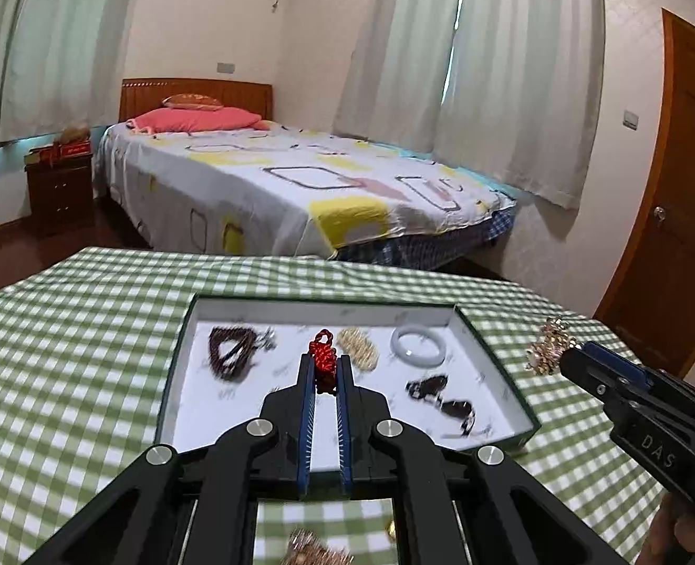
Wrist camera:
The estimated depth of the point at column 58, row 395 from the camera is 0.2 metres.
The z-distance from the camera to the point at column 460, row 84 is 1.5 metres.
Of the point at column 78, row 232 and the point at column 502, row 48, the one with the larger depth is the point at column 78, row 232.
Of the point at column 526, row 123 and the point at column 352, row 417, the shallower in depth is the point at column 352, row 417.
The distance separating the point at column 78, row 232 and the point at column 460, row 84 is roughly 2.4 metres.
